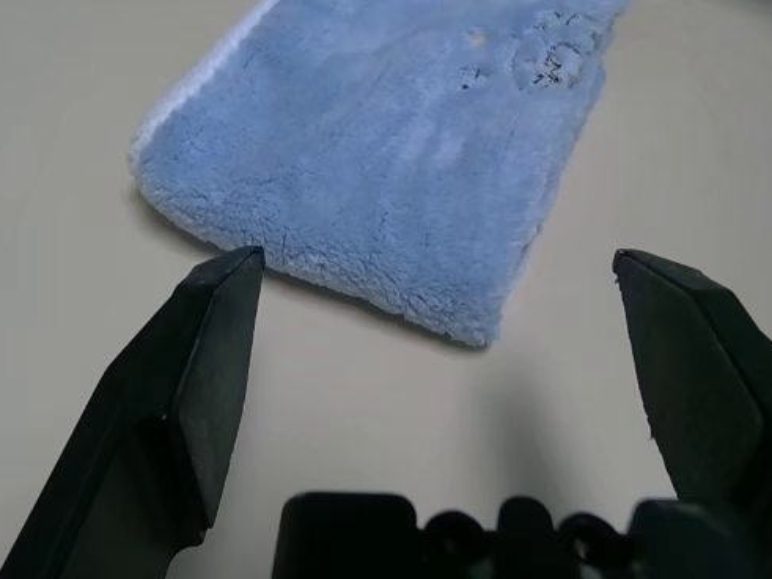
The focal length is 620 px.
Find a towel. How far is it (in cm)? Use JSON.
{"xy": [381, 140], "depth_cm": 20.9}
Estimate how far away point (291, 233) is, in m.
0.19
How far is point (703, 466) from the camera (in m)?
0.09
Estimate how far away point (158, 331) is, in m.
0.09
